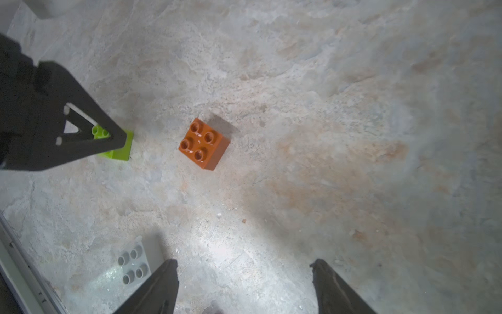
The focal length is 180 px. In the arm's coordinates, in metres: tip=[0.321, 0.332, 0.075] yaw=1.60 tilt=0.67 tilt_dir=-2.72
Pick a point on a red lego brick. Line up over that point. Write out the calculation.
Red lego brick: pixel (203, 145)
Spot straight below the gripper: (263, 240)
Error right in the picture ≈ -0.049 m
Error up in the picture ≈ 0.074 m
Picture right, in the arm's axes = (cos(yaw), sin(yaw)) = (cos(1.60), sin(1.60)) = (-0.029, 1.000)
Picture up, in the arm's axes = (-sin(yaw), cos(yaw)) = (-1.000, -0.029)
Move = error right × picture right + error up × picture up = -0.049 × (-0.029, 1.000) + 0.074 × (-1.000, -0.029) = (-0.073, -0.051) m
New position = tip + move = (0.321, 0.332) + (-0.073, -0.051) = (0.248, 0.281) m
Distance to move = √((-0.073)² + (-0.051)²) = 0.089 m
Lined up already (within 0.02 m)? 0.089 ≥ 0.02, so no
